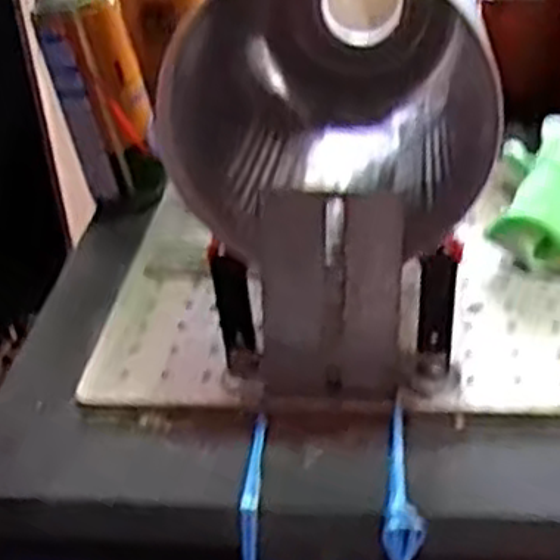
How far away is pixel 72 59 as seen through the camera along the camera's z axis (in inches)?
26.81

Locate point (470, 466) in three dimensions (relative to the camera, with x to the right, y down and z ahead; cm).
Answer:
(9.6, 9.4, 49.9)

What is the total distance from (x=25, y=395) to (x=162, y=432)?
0.091 m

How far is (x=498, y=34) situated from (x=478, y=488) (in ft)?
1.430

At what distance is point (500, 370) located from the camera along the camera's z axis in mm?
554

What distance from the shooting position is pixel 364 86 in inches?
31.40

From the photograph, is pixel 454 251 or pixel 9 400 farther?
pixel 9 400

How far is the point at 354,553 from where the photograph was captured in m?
0.489

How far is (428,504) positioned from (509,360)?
0.387 ft

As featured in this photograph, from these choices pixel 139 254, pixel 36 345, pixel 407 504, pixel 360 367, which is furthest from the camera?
pixel 139 254

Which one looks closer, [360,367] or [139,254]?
[360,367]

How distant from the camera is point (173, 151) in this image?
0.490 meters

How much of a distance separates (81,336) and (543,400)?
0.276 m

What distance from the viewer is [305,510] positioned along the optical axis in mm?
495

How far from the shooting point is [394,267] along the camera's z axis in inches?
19.62

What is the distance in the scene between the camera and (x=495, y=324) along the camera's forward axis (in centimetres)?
59.1

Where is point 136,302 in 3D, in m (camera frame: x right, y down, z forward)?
(-0.092, 0.015, 0.635)

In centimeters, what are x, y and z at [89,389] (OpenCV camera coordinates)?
(-10.9, 6.3, 56.1)

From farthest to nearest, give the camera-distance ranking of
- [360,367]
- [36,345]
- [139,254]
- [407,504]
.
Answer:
[139,254], [36,345], [360,367], [407,504]

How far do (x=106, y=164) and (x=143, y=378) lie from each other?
0.219m

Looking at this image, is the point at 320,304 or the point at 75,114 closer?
the point at 320,304

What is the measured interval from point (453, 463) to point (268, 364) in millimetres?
113

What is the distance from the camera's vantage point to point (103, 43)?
0.691 meters
